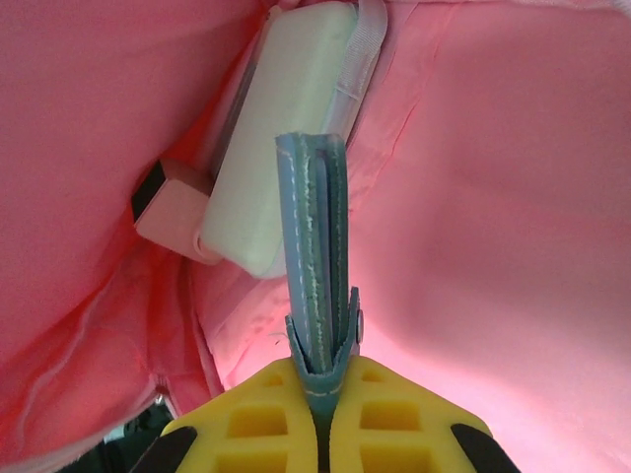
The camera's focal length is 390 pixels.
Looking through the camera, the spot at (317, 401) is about 7cm away.
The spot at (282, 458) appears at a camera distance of 6cm.
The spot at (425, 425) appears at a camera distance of 6cm.
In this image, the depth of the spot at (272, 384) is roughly 8cm.
